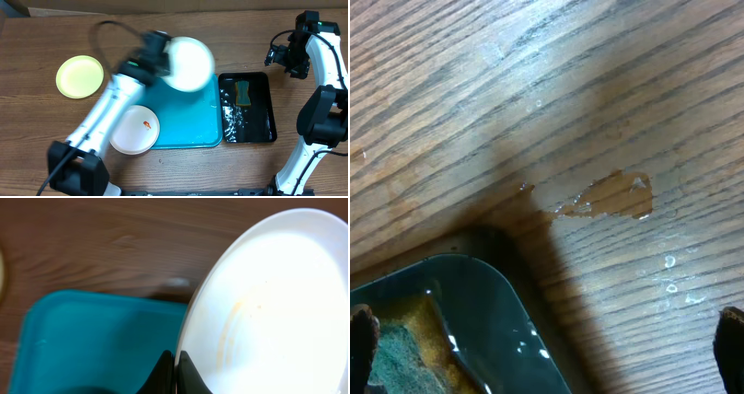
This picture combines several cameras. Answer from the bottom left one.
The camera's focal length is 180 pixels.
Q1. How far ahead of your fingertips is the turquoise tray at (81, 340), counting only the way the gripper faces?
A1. about 12.5 centimeters

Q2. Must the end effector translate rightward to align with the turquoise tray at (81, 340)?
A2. no

